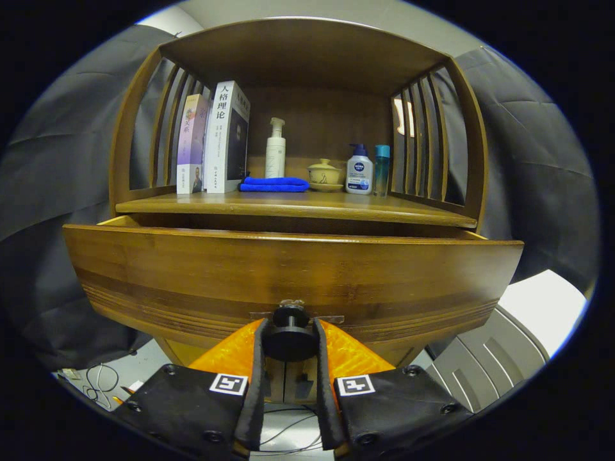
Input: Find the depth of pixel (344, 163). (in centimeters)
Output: 54cm
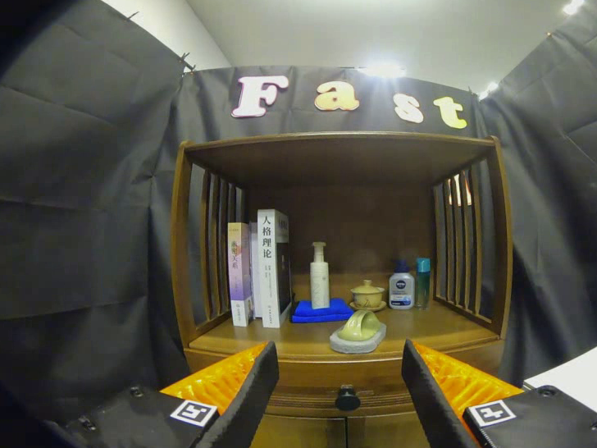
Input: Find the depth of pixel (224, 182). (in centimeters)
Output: 62cm
